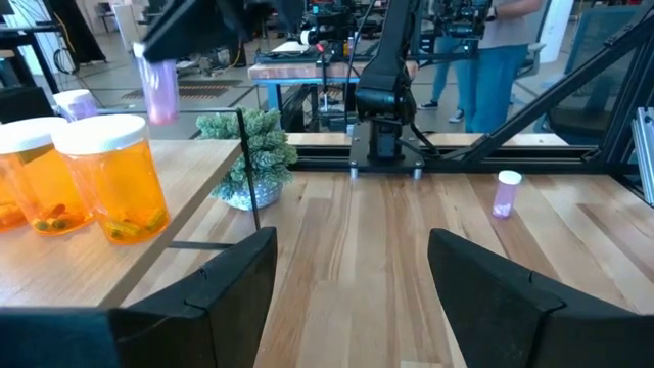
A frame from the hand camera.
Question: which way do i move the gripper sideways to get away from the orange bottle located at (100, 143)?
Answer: right

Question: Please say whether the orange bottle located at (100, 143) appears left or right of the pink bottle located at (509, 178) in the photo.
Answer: left

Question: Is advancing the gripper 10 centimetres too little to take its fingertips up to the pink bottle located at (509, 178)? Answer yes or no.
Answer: yes

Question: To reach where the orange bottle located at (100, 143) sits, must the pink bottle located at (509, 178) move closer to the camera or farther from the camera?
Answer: closer

